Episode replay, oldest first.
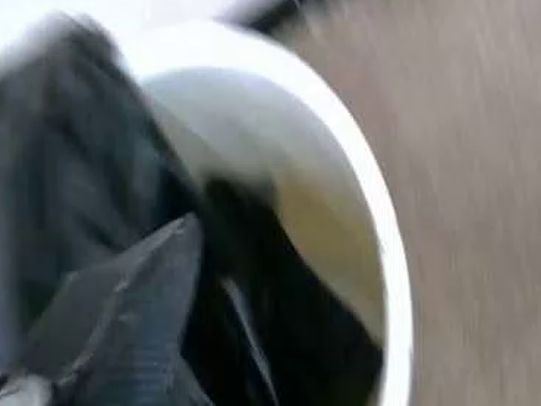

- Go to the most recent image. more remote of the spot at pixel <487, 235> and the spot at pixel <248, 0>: the spot at pixel <248, 0>
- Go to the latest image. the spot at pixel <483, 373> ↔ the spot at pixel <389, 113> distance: 23.4 cm
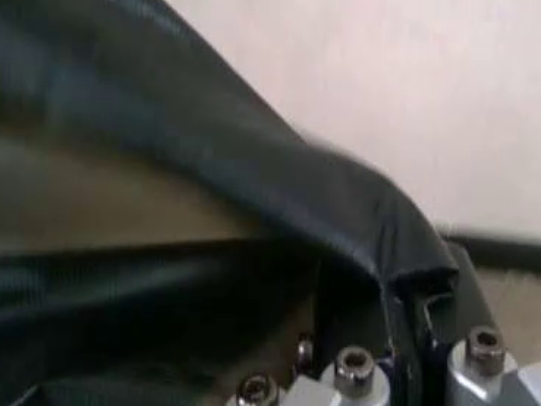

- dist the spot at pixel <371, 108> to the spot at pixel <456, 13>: 11.0 cm
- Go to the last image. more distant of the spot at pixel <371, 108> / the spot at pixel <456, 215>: the spot at pixel <456, 215>
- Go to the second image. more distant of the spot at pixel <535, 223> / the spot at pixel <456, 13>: the spot at pixel <535, 223>
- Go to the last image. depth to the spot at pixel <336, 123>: 47.9 cm
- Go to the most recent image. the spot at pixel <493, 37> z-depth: 37.0 cm
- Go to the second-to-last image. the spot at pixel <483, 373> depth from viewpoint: 42.9 cm
